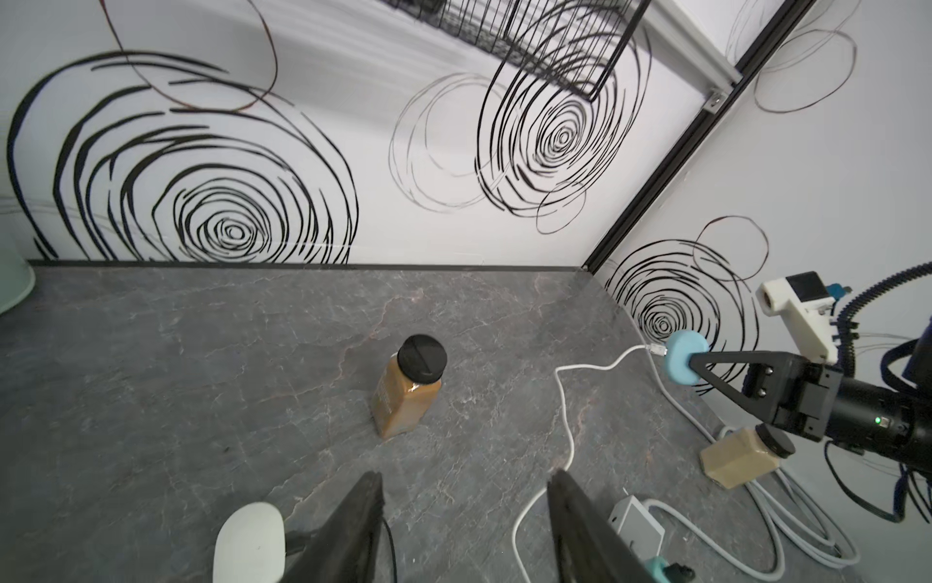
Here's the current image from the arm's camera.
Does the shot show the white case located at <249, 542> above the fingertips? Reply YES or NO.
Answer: NO
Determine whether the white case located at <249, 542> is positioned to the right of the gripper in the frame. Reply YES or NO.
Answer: NO
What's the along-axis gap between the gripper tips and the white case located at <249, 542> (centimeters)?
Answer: 6.3 centimeters
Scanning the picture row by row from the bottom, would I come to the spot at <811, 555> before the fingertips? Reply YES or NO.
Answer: YES
